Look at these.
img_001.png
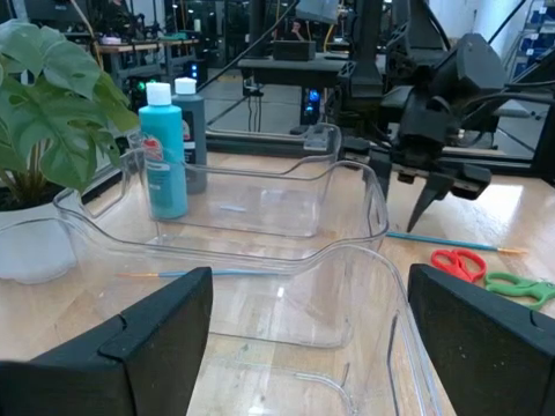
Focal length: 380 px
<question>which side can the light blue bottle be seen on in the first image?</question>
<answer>Left.</answer>
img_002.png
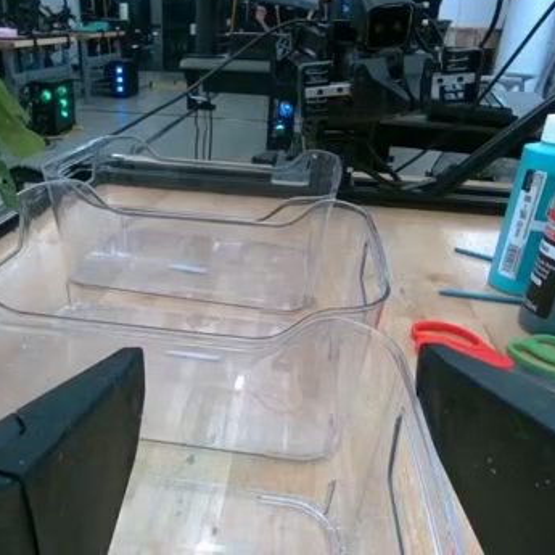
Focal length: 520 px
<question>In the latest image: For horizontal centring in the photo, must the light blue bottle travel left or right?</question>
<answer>Left.</answer>
